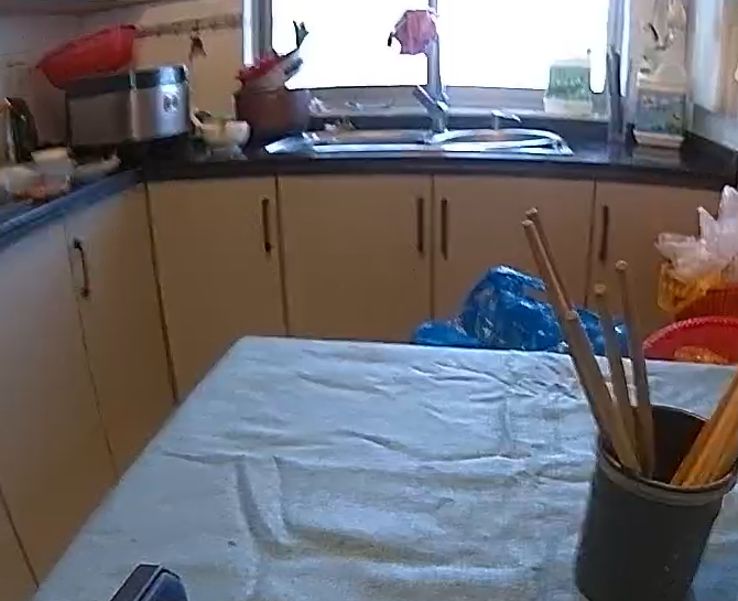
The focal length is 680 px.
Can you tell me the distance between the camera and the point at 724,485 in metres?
0.299

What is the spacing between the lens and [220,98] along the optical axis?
2.069 m

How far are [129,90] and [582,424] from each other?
141.9 centimetres

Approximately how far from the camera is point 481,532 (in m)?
0.420

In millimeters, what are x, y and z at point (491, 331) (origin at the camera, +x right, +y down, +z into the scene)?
(192, 48, 1050)

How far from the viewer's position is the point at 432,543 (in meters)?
0.412

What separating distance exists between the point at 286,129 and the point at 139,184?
481 millimetres

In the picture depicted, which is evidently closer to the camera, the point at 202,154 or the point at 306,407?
the point at 306,407

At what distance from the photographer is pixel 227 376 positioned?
646 mm

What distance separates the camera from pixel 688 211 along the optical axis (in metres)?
1.434

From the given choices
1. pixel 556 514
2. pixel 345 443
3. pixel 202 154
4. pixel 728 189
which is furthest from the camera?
pixel 202 154

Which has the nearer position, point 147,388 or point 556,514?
point 556,514

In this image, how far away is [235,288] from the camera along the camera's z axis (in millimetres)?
1704

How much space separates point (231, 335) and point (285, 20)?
1.055m

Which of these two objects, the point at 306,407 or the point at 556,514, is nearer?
the point at 556,514

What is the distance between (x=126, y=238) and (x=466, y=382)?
46.77 inches

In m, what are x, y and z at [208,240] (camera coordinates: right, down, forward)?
(-0.404, -0.153, 1.672)

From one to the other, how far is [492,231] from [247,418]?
3.532ft

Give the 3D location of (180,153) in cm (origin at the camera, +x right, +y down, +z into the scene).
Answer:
(-49.7, -38.5, 169.8)

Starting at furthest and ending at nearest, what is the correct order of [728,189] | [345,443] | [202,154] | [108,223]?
[202,154], [108,223], [728,189], [345,443]

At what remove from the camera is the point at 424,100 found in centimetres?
180.0

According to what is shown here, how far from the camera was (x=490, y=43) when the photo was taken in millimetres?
1986

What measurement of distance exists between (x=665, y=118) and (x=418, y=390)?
4.932ft
